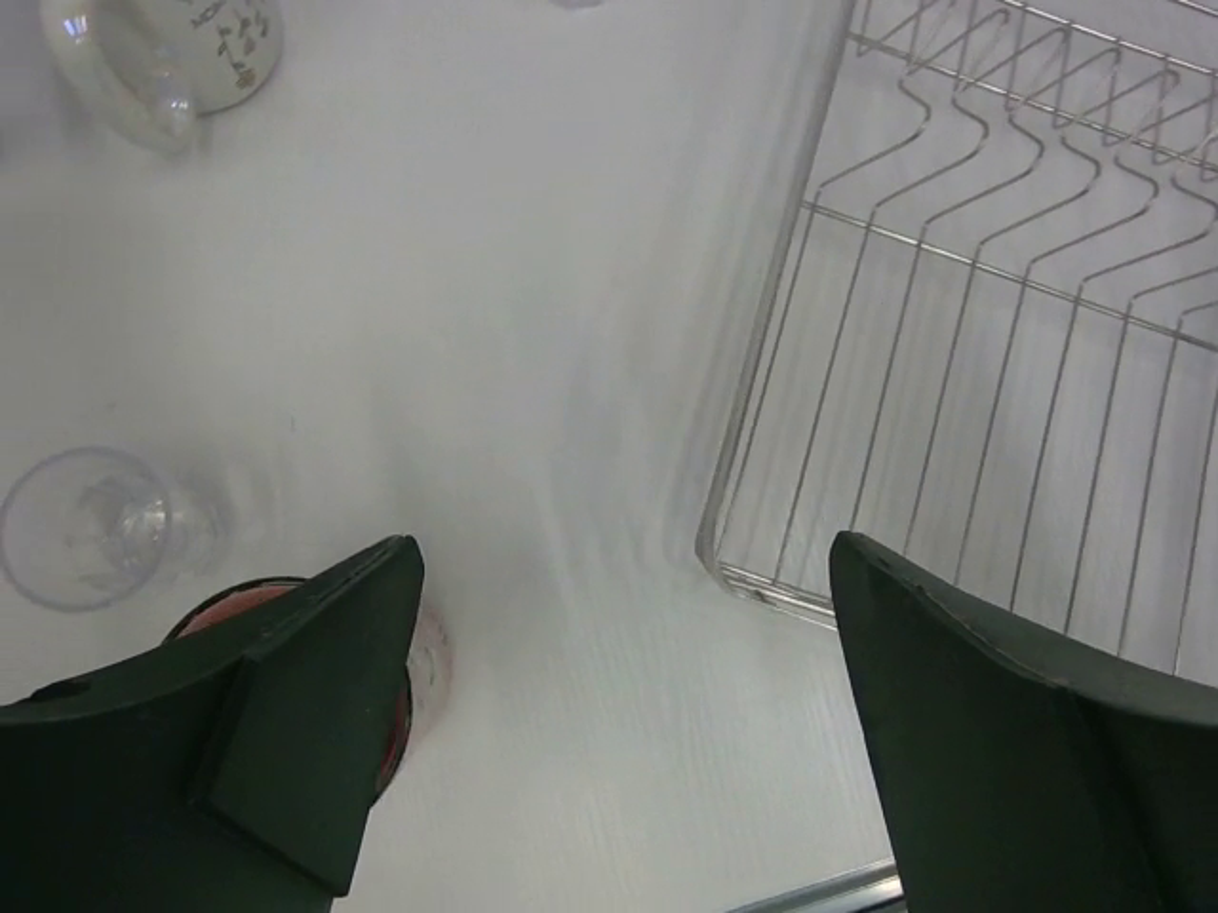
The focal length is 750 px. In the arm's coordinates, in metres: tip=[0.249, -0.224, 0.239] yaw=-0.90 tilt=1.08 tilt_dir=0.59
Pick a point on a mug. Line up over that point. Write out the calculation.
Mug: pixel (149, 65)
Going straight down, the gripper lands at: (569, 588)
Error right in the picture ~ -0.195 m
Error up in the picture ~ 0.230 m
Picture right, in the arm's axes = (cos(yaw), sin(yaw)) = (cos(-0.90), sin(-0.90)) = (0.622, -0.783)
Picture up, in the arm's axes = (-sin(yaw), cos(yaw)) = (0.783, 0.622)
Move = error right * picture right + error up * picture up = -0.195 * (0.622, -0.783) + 0.230 * (0.783, 0.622) = (0.059, 0.296) m
Goal = tip + move = (0.249, -0.224) + (0.059, 0.296) = (0.308, 0.072) m
Distance to move = sqrt(0.059**2 + 0.296**2) = 0.302 m
Lined up before the move (within 0.02 m)? 0.302 >= 0.02, so no
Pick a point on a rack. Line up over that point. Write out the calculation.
Rack: pixel (979, 385)
Going straight down, the gripper lands at: (569, 588)
Error right in the picture ~ 0.224 m
Error up in the picture ~ 0.109 m
Picture right, in the arm's axes = (cos(yaw), sin(yaw)) = (cos(-0.90), sin(-0.90)) = (0.622, -0.783)
Picture up, in the arm's axes = (-sin(yaw), cos(yaw)) = (0.783, 0.622)
Move = error right * picture right + error up * picture up = 0.224 * (0.622, -0.783) + 0.109 * (0.783, 0.622) = (0.225, -0.108) m
Goal = tip + move = (0.249, -0.224) + (0.225, -0.108) = (0.474, -0.332) m
Distance to move = sqrt(0.225**2 + (-0.108)**2) = 0.250 m
Lined up before the move (within 0.02 m)? 0.250 >= 0.02, so no
